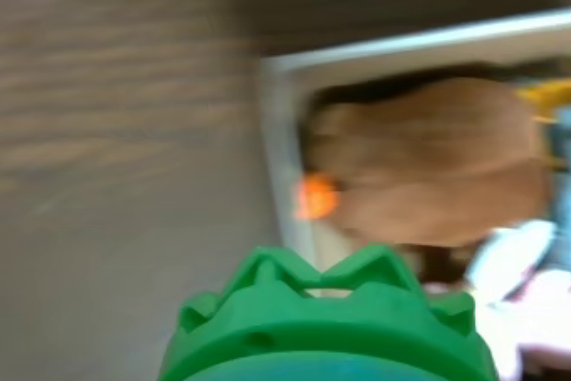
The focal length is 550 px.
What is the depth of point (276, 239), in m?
0.310
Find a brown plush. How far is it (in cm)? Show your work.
Position in the image: (427, 155)
Edges: (340, 187), (541, 142)
Apparent size = sqrt((541 - 340)^2 + (187 - 142)^2) = 206 px
True size ≈ 9.3 cm
Distance = focal length * true size / apparent size = 550 * 9.3 / 206 = 24.8 cm
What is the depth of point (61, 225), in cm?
29.7
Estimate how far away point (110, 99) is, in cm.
29.6
